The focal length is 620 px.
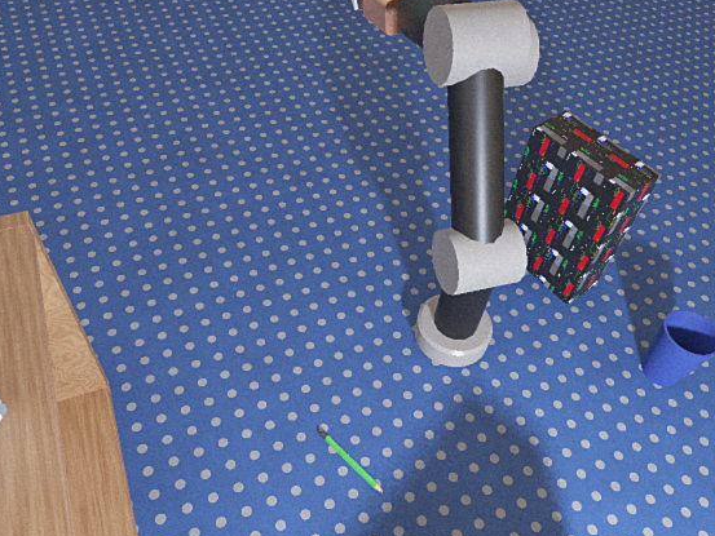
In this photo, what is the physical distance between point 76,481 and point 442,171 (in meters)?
0.699

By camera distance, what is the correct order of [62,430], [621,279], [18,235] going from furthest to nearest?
[621,279], [62,430], [18,235]

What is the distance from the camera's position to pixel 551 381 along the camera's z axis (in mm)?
796

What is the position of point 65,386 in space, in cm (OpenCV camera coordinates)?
(-32.6, 13.3, 69.9)

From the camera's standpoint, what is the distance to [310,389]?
0.765 meters

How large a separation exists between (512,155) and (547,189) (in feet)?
0.943

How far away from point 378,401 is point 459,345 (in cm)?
12.3

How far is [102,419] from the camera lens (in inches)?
27.75

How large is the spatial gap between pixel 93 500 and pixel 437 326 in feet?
1.425

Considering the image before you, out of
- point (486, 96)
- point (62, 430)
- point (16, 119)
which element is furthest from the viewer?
point (16, 119)

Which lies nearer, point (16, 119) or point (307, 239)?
point (307, 239)

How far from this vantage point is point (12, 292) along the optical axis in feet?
1.560

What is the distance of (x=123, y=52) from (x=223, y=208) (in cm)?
46.7

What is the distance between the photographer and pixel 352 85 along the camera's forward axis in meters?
1.179

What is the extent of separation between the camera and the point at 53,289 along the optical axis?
58.5cm

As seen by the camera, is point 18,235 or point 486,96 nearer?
point 18,235

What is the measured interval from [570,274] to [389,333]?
0.260 meters

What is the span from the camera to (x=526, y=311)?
86.6cm

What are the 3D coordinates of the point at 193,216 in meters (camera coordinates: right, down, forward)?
(-0.245, -0.077, 0.936)

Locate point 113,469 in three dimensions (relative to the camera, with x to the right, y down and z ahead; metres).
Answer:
(-0.261, 0.216, 0.669)

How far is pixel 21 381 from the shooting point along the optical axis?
0.429 meters

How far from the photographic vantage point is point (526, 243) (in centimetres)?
88.8

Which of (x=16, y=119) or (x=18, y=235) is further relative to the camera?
(x=16, y=119)
